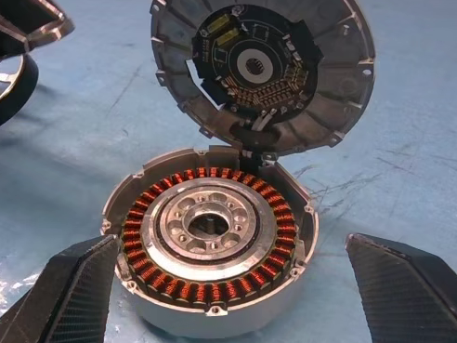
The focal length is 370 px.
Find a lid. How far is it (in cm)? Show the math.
Pixel: (267, 62)
Opposite edges: (159, 70), (373, 70)
Size in the image = 373 − 159 = 214 px
Actual size ≈ 9.2 cm
Depth = focal length × actual size ÷ size in the image = 370 × 9.2 ÷ 214 = 15.9 cm
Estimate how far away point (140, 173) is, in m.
0.189
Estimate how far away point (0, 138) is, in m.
0.265
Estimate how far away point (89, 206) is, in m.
0.216
